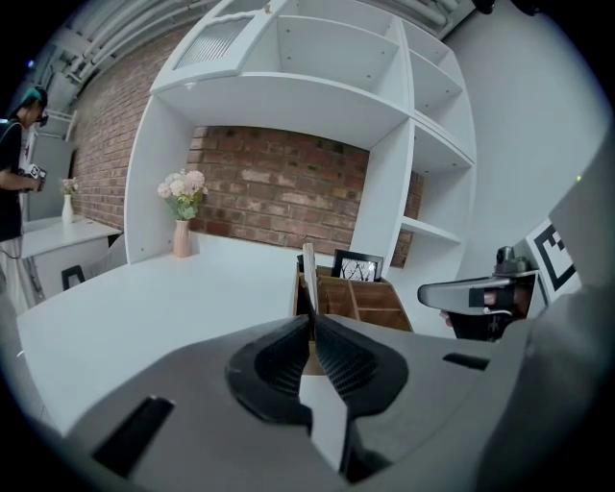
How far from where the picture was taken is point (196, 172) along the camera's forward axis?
1.181ft

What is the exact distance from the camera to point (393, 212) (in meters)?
0.302

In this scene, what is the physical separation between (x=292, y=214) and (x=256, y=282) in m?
0.301

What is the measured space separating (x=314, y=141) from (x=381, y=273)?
542 mm

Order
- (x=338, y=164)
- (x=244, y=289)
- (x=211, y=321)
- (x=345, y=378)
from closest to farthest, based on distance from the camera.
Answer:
(x=345, y=378) → (x=211, y=321) → (x=244, y=289) → (x=338, y=164)

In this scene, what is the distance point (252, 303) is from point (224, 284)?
11.0cm

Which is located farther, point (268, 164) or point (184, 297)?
point (268, 164)

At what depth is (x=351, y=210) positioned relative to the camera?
58.4cm

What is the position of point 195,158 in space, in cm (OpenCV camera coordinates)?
(-50.3, -38.8, 49.0)

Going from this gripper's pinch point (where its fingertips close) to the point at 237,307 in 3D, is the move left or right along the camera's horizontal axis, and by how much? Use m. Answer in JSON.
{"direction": "left", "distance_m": 0.165}

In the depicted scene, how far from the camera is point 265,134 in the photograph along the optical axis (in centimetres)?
49.3

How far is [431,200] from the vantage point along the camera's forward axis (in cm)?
44.9

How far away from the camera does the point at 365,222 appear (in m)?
0.439

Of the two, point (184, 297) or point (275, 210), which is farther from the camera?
point (275, 210)

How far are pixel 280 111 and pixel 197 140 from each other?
443 mm

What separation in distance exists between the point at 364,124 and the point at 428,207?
0.394 metres

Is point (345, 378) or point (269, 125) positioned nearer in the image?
point (345, 378)

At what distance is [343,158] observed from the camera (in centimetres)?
53.4

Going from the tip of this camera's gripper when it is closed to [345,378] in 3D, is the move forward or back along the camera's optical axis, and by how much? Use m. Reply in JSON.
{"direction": "back", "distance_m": 0.040}

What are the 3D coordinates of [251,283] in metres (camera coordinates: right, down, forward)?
(-0.167, 0.113, 0.398)

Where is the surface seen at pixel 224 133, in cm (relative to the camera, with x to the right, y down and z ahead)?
(-36.1, -48.0, 47.6)

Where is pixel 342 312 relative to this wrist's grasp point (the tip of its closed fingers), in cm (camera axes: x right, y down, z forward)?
(5.3, 7.0, 13.6)

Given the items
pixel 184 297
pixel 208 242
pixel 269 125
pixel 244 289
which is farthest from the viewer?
pixel 208 242

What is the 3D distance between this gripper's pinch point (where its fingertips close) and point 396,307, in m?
0.206

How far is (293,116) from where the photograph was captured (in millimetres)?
355

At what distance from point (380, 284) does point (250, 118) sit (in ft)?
2.034

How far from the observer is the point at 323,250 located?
2.007ft
